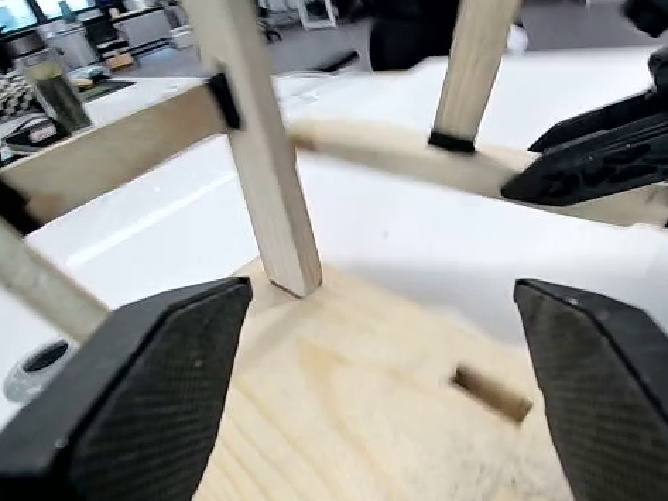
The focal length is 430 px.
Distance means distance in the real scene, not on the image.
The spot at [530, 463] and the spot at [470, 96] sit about 16.1 cm from each other.
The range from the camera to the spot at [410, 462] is 16.2 cm.
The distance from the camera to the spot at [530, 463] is 15.0 cm.
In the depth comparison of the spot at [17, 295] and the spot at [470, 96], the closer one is the spot at [17, 295].
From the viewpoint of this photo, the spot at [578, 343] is 6.7 cm away.
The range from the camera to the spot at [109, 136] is 17.2 cm.
